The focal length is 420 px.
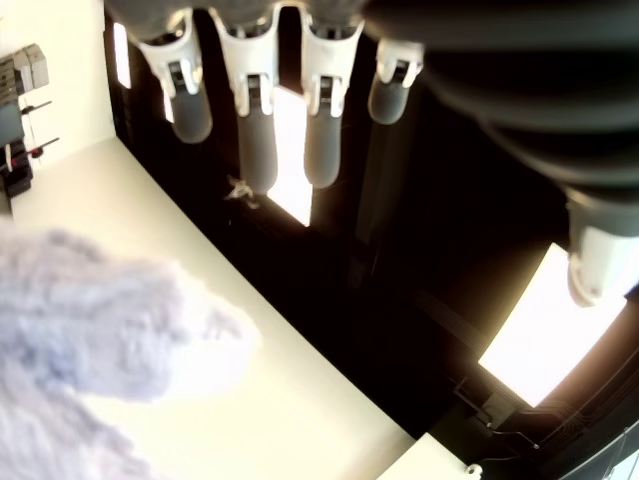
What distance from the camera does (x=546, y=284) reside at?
6.508ft

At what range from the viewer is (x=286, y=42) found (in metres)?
3.137

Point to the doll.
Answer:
(89, 349)

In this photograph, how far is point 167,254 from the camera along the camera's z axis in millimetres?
3897
